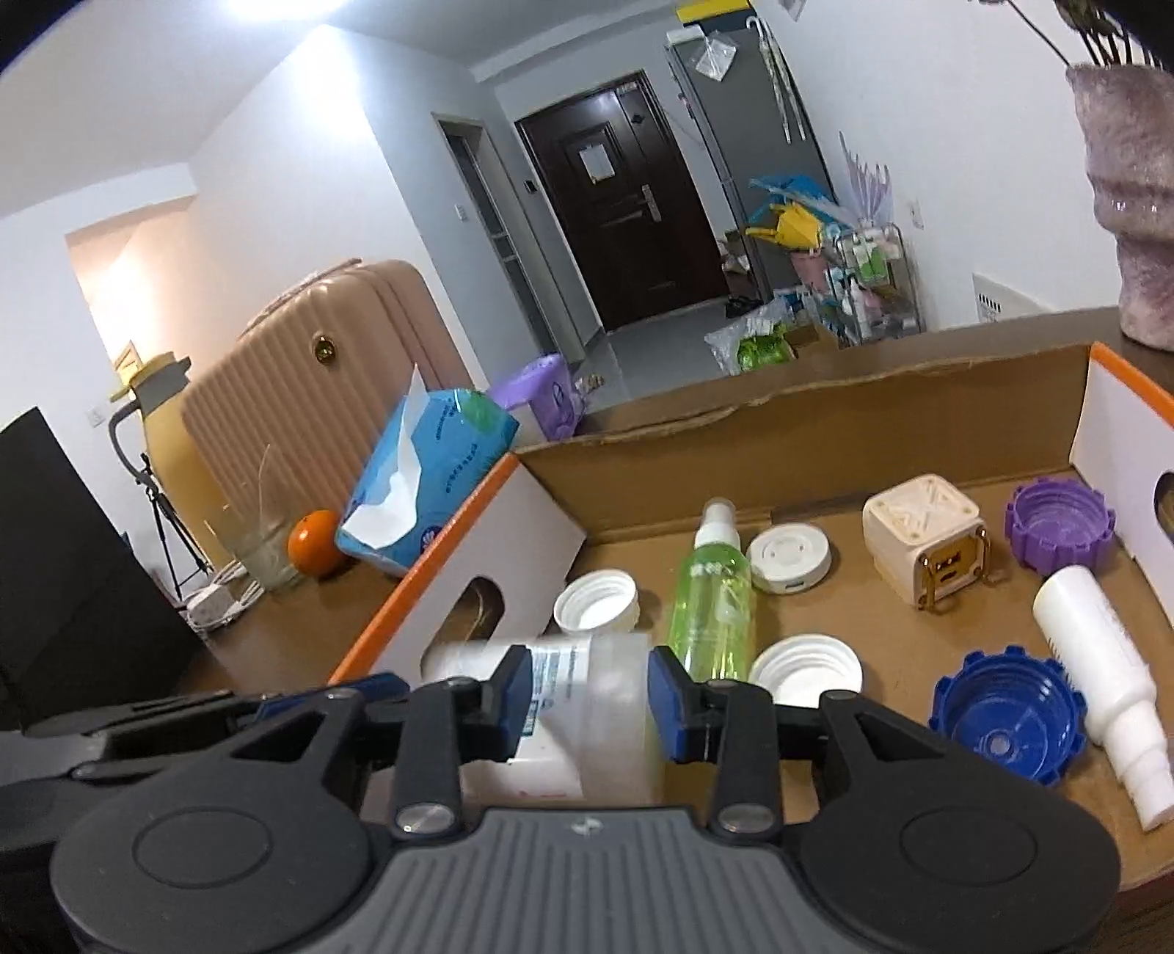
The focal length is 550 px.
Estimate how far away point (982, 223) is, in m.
0.86
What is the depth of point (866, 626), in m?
0.20
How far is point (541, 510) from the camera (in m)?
0.30
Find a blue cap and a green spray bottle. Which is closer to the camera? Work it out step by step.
Blue cap: at (1006, 723), depth ≈ 13.0 cm
Green spray bottle: at (716, 595), depth ≈ 21.1 cm
Compare the depths: 13.0 < 21.1
Answer: blue cap
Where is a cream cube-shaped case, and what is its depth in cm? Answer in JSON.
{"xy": [925, 547], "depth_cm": 17.5}
